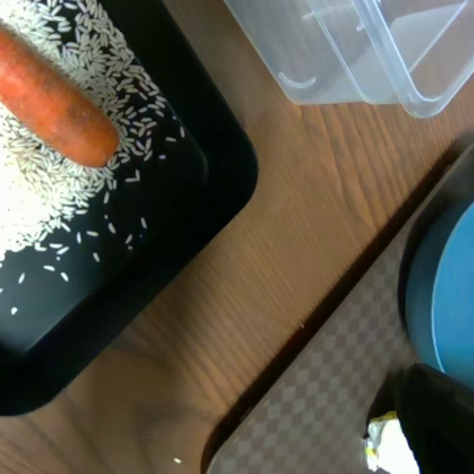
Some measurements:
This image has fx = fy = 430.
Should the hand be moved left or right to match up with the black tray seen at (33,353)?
left
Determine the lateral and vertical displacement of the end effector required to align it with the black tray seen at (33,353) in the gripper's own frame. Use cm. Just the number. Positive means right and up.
(-8.8, -8.6)
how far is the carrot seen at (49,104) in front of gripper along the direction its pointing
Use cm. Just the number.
12.6
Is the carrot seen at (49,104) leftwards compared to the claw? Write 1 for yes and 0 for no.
1
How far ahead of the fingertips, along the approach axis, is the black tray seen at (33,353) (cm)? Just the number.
10.9
